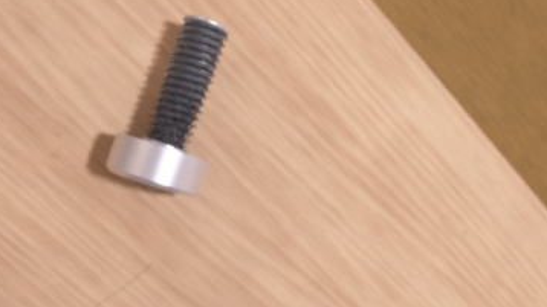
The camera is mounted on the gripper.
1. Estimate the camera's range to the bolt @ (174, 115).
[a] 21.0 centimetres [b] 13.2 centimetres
[a]
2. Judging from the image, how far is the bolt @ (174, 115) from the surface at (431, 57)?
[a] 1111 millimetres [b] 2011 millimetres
[a]
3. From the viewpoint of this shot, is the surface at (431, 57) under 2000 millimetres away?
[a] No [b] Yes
[b]
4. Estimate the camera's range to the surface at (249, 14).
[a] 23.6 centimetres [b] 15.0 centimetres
[a]
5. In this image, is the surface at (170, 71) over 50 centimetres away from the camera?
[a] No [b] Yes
[a]
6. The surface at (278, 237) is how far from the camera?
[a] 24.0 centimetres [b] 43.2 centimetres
[a]
